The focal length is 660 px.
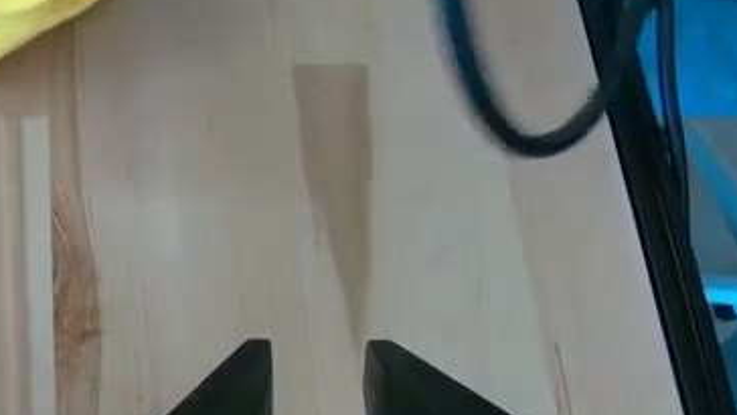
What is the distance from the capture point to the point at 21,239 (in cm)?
21.0

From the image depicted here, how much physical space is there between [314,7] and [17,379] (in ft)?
0.598

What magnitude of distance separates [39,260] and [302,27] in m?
0.137

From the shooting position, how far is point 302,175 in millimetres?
247

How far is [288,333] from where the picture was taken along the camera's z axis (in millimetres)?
225

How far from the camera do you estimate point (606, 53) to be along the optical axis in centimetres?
30.5

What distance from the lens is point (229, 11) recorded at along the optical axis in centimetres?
26.2

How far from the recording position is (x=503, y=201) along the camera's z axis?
0.267 m

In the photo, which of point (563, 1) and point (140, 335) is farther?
point (563, 1)

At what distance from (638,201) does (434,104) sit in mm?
91

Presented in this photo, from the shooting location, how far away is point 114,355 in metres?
0.206

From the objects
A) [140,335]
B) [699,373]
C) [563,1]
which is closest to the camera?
[140,335]

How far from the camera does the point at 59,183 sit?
221 mm

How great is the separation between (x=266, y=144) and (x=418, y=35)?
8.3 centimetres

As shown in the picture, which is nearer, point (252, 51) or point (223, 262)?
point (223, 262)

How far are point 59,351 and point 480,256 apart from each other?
0.156 meters

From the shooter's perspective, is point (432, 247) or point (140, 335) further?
point (432, 247)

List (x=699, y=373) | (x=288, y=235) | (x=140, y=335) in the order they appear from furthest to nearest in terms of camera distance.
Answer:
1. (x=699, y=373)
2. (x=288, y=235)
3. (x=140, y=335)

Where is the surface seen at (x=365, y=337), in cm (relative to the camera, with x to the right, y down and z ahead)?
(-0.2, 4.6, 23.3)

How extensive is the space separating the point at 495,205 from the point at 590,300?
5.1cm

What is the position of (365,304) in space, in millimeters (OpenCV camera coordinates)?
(-2, 35, 237)

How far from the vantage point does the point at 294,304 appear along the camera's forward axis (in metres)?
0.230

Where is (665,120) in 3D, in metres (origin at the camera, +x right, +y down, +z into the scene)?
(0.122, -0.036, 0.299)
